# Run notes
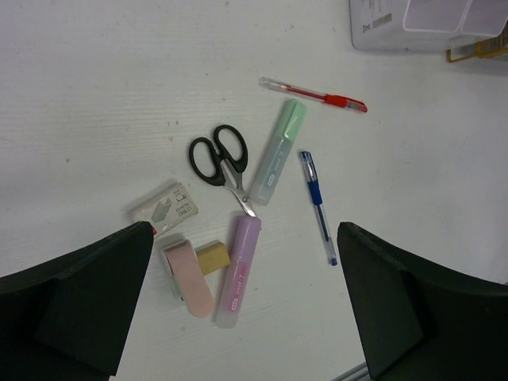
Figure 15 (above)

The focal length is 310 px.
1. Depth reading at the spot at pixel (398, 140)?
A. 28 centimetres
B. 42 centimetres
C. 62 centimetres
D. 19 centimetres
B.
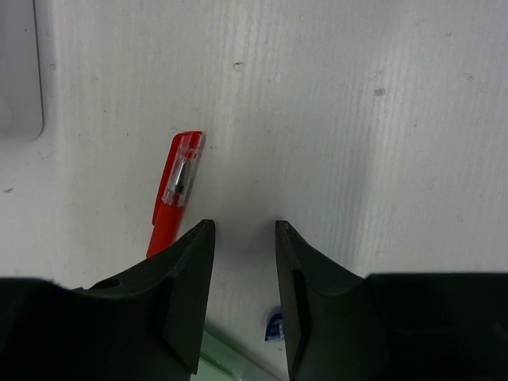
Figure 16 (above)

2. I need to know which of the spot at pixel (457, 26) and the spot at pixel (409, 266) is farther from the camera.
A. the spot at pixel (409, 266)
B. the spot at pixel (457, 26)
A.
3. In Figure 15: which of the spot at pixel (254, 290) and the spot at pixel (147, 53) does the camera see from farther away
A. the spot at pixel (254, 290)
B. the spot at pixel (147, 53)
A.
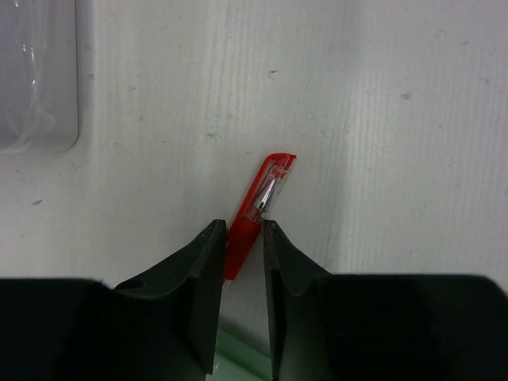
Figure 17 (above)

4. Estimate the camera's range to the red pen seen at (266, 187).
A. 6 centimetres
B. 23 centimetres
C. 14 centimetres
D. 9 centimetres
C.
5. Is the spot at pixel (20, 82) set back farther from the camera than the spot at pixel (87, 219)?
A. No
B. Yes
A.
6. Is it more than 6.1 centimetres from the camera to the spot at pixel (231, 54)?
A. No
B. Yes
B.
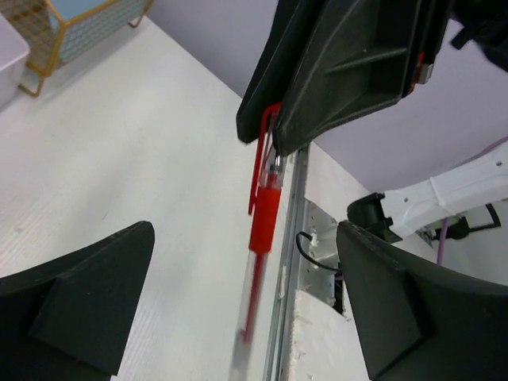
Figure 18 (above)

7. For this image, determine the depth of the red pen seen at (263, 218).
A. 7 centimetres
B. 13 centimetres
B.
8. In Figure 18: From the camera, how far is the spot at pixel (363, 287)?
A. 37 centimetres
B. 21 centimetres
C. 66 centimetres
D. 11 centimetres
D.
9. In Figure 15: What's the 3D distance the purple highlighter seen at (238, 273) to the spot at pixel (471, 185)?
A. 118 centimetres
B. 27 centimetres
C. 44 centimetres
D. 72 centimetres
C.
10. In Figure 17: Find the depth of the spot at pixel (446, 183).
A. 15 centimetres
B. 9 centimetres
A.
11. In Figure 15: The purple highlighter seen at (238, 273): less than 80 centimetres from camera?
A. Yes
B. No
A.
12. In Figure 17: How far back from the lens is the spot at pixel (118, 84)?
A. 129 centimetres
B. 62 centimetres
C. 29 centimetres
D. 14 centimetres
D.
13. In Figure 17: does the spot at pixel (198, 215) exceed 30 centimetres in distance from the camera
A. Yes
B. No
B.
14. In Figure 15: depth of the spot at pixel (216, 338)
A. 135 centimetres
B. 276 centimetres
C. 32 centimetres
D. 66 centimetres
C.
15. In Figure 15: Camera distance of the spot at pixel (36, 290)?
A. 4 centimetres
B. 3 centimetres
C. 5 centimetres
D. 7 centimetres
D.
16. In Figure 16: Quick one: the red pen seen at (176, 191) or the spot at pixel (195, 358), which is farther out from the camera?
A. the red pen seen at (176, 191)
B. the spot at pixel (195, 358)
A.
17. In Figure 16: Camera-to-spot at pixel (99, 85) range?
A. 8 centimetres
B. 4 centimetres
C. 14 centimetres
C.
